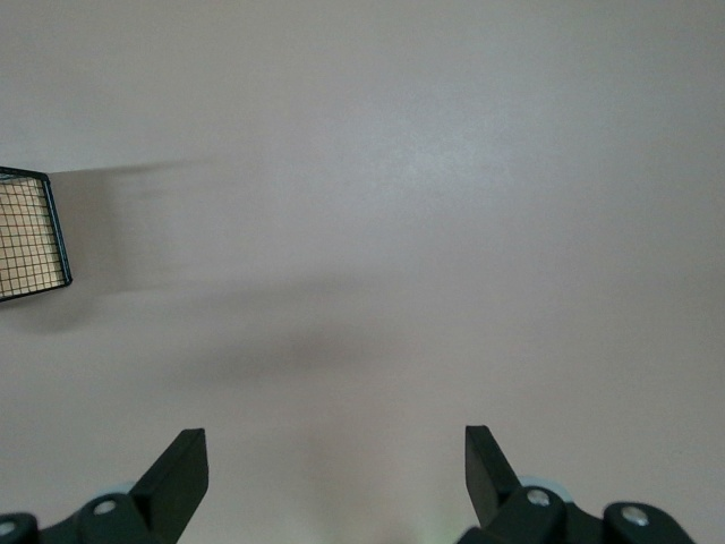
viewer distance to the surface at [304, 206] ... 60.9 centimeters
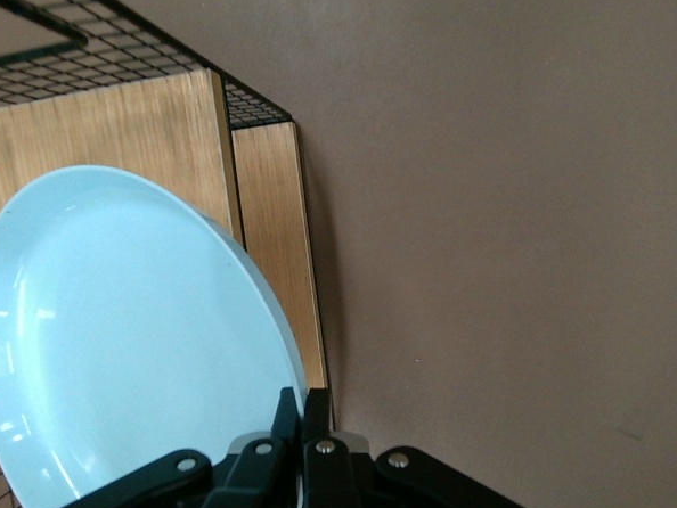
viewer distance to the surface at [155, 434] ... 18.8 centimeters
